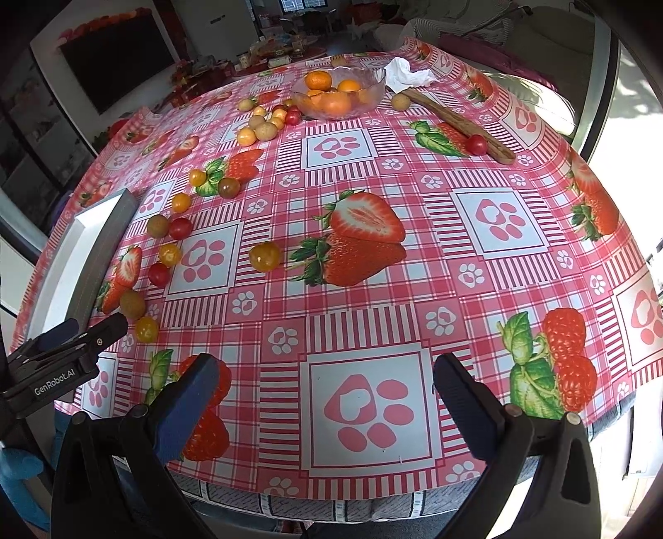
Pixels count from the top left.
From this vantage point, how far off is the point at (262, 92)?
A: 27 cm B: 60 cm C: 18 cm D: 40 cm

D

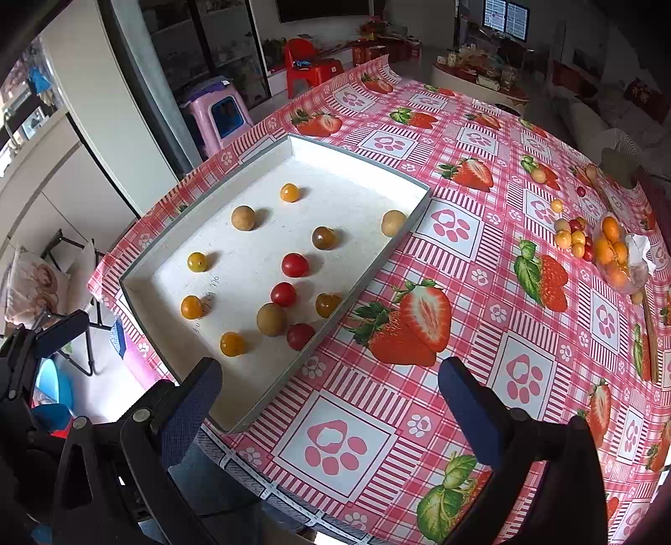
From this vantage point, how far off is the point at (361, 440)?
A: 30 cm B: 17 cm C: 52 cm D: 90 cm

B

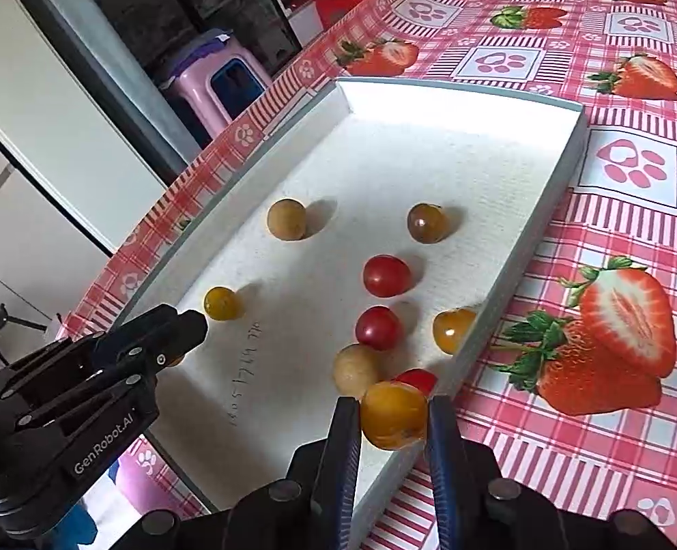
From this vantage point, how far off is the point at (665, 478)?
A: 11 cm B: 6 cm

A

